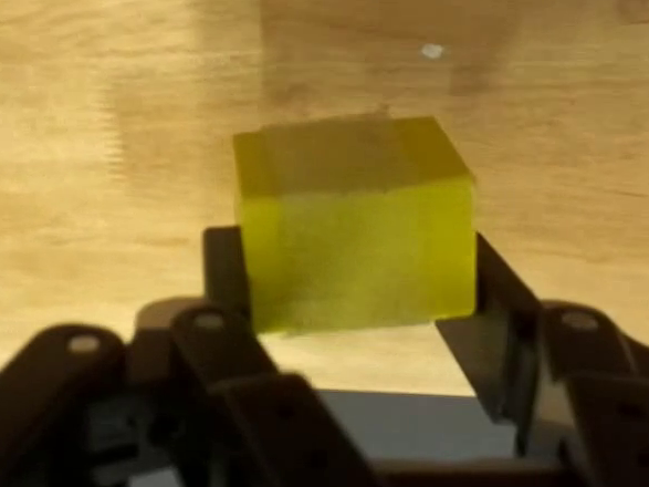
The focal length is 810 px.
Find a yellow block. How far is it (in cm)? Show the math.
Pixel: (366, 257)
Opposite edges: (241, 231), (473, 216)
Span in pixels = √((473 − 241)² + (231 − 216)²) = 232 px
True span ≈ 4.1 cm
Depth = focal length × true span ÷ span in pixels = 810 × 4.1 ÷ 232 = 14.3 cm
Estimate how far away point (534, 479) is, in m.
0.10
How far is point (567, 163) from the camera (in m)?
0.23
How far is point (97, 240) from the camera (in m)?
0.27
